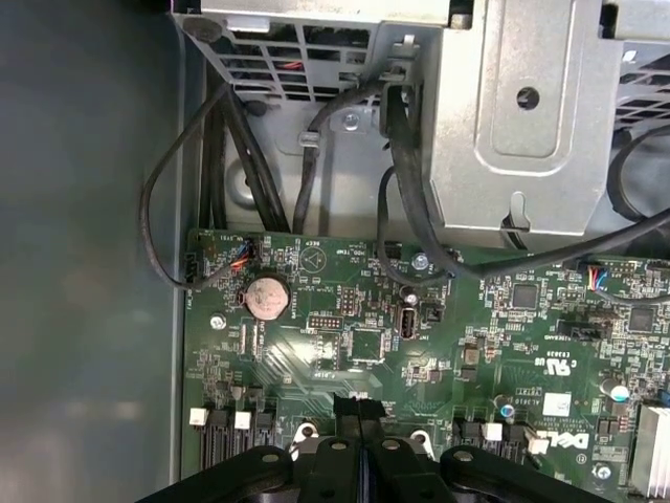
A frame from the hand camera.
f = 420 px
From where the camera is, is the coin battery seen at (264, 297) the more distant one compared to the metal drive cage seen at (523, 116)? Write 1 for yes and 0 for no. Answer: 1
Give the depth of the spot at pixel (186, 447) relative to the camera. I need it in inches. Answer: ~8.2 inches
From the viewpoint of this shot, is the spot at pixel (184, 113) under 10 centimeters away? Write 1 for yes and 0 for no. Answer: 0
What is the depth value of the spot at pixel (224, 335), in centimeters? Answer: ~20.3 centimeters
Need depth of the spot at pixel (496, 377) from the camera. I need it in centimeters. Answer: ~20.4 centimeters
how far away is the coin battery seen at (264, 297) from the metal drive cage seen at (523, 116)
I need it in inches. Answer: ~5.2 inches
